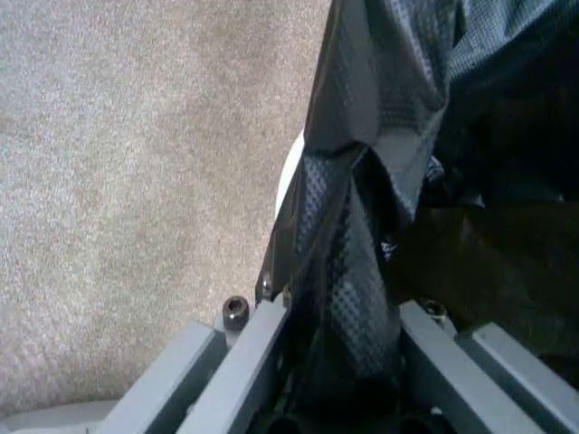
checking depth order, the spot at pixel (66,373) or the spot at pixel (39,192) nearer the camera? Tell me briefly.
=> The spot at pixel (39,192) is the nearer one.
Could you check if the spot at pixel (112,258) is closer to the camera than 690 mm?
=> yes
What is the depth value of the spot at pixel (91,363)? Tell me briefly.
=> The camera is 409 mm from the spot at pixel (91,363).
